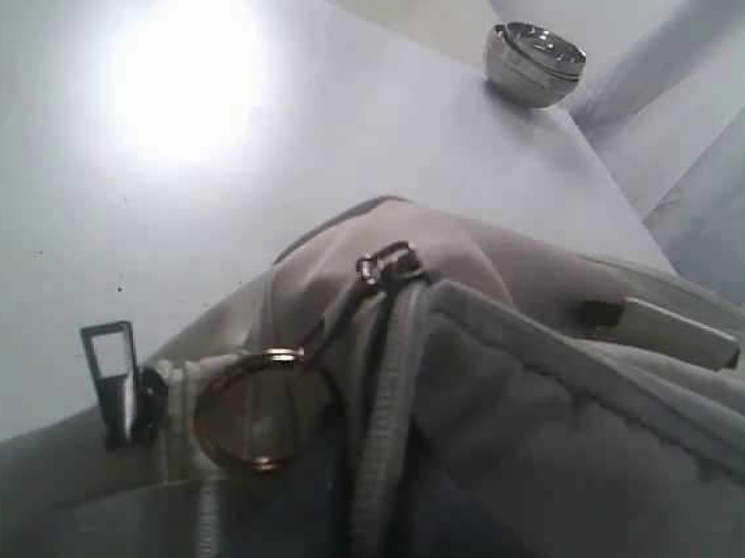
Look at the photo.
[request] How wide does the shiny round metal tin seen at (534, 63) measure, in m? Digits only.
[reply] 0.147
[request] How far back from the lens is the shiny round metal tin seen at (534, 63), in m? Digits only.
[reply] 0.939
[request] How far off is the grey zipper seen at (381, 432) from whoever took this picture, in m? Digits only.
[reply] 0.102
[request] Straight-line distance, the shiny round metal tin seen at (534, 63) to the grey zipper seen at (381, 432), in m? Digits only.
[reply] 0.942
